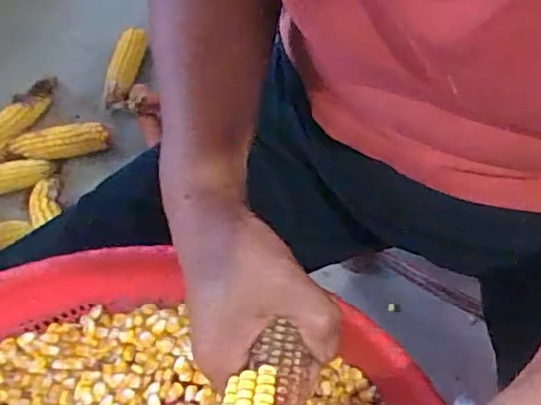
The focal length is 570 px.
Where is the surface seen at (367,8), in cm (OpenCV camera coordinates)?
(4.5, -9.2, 26.1)

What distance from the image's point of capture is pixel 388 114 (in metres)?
0.326

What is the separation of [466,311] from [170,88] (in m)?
0.531

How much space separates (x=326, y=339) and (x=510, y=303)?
166mm

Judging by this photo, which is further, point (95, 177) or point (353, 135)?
point (95, 177)

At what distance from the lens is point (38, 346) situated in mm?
437

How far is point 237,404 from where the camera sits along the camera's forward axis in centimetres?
29.7

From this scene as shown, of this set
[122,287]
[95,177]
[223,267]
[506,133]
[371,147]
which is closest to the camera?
[506,133]

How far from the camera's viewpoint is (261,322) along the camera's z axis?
0.325 meters

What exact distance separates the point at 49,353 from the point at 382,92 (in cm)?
28.6

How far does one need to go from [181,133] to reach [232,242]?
76 millimetres

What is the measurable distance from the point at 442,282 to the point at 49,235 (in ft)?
1.491

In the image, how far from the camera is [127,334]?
425 millimetres

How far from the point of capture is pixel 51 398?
1.353ft

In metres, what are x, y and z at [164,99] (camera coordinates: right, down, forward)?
(-0.063, -0.065, 0.375)

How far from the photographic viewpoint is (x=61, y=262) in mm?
411

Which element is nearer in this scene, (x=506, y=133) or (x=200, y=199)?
(x=506, y=133)

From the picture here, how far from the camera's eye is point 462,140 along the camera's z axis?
1.009 feet

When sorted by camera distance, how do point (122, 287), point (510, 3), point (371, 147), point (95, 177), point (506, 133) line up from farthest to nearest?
point (95, 177) > point (122, 287) > point (371, 147) > point (506, 133) > point (510, 3)

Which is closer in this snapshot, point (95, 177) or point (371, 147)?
point (371, 147)

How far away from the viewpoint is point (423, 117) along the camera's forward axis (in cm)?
31.0

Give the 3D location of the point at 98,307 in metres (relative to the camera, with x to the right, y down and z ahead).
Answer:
(-0.112, 0.071, 0.434)

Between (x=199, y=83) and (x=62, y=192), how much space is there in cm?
68.7
